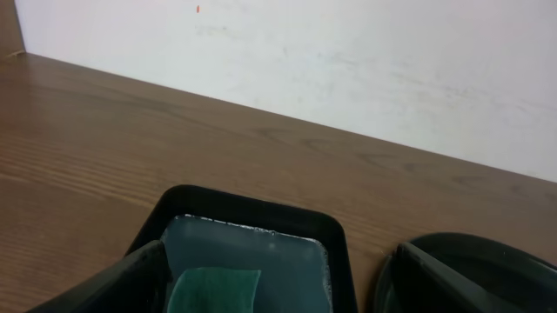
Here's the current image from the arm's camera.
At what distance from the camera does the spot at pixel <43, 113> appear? Roughly 42.0 centimeters.
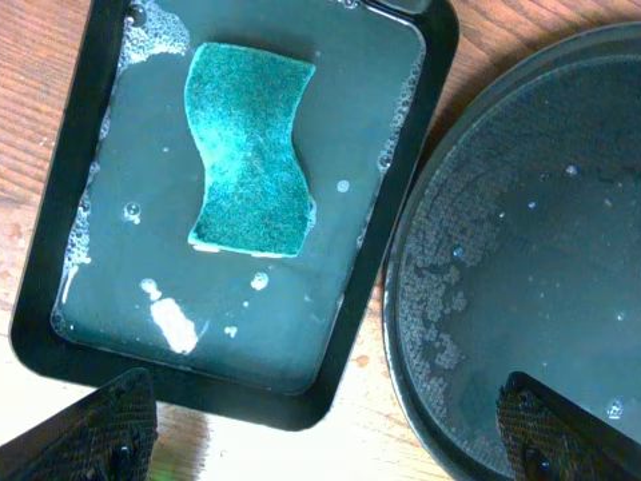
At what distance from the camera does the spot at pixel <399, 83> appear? Roughly 27.5 centimeters.
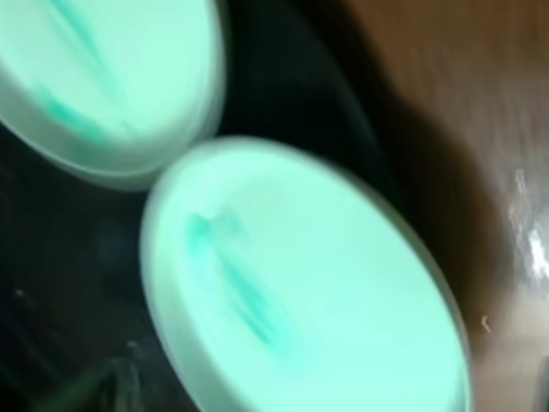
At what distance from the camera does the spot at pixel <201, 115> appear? Roughly 27.2 centimeters.
